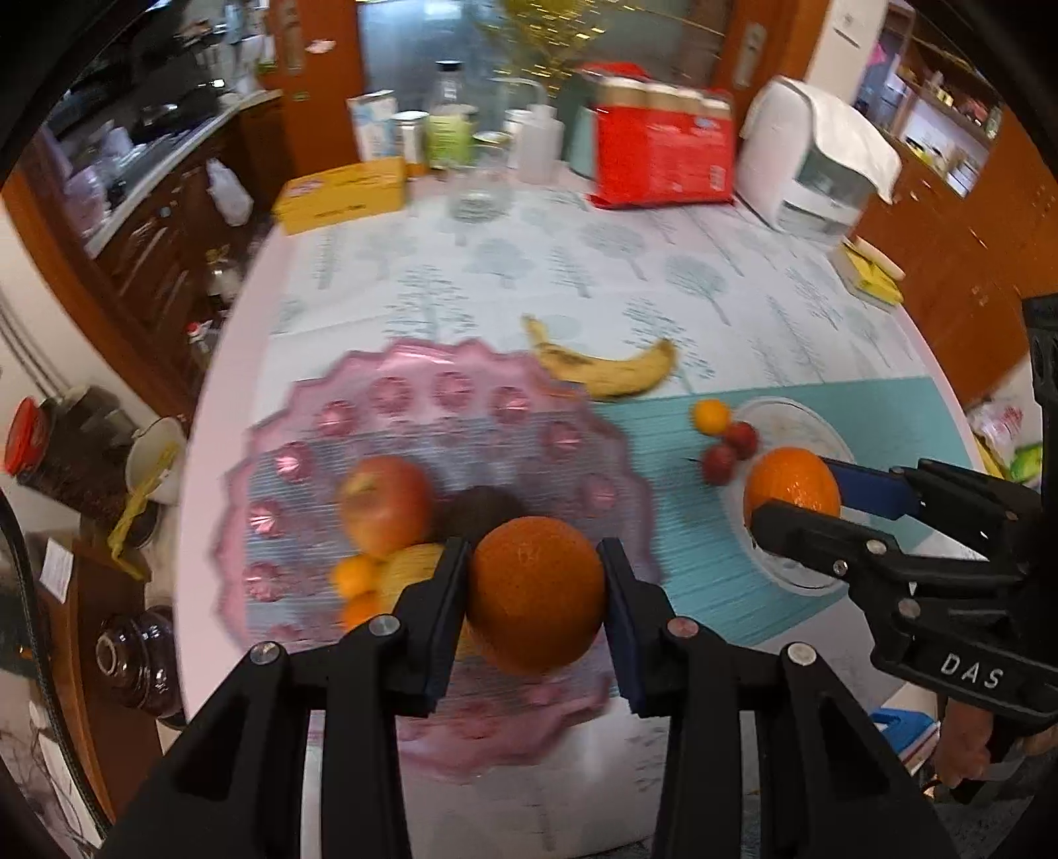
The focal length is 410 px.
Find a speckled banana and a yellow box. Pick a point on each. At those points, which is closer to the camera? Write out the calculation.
Speckled banana: at (608, 380), depth: about 32.4 cm
Yellow box: at (365, 189), depth: about 43.0 cm
Comparison: 32.4 < 43.0
Closer: speckled banana
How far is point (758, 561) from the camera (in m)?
0.291
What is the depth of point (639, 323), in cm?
39.8
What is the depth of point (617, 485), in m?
0.249
